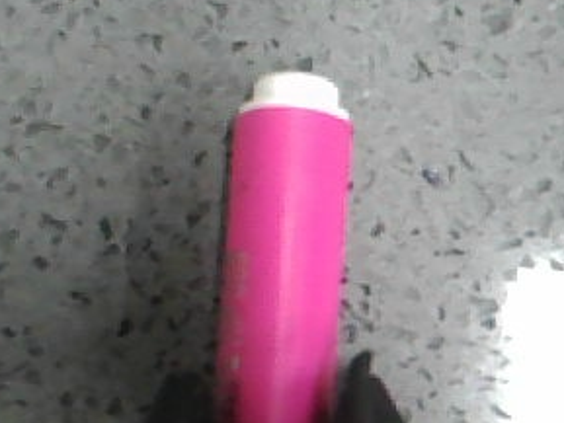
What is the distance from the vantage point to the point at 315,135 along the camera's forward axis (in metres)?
0.111

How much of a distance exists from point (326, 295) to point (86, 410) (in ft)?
0.143

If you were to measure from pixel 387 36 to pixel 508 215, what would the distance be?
0.101ft

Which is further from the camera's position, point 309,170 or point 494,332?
point 494,332

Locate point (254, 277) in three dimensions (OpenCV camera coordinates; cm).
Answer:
(-0.3, 0.7, 10.9)

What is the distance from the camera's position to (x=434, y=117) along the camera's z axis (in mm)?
136

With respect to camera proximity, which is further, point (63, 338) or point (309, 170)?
point (63, 338)

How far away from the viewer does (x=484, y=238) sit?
13.3 centimetres

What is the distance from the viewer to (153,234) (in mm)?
136

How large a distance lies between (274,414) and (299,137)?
3.1 cm

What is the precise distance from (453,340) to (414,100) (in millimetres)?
34

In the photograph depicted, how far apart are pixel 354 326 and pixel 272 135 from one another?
34 mm

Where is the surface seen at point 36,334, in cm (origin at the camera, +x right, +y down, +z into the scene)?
(-3.4, 1.7, 13.5)

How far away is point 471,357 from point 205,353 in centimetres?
3.6

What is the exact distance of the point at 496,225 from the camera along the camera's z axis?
0.134 meters

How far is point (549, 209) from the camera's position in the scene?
134 millimetres

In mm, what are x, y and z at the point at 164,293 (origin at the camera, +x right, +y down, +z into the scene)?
(-16, 11, 135)

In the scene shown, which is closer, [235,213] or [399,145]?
[235,213]

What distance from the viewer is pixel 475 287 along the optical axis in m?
0.133

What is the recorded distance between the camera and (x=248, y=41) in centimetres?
13.9

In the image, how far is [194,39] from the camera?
14.0cm
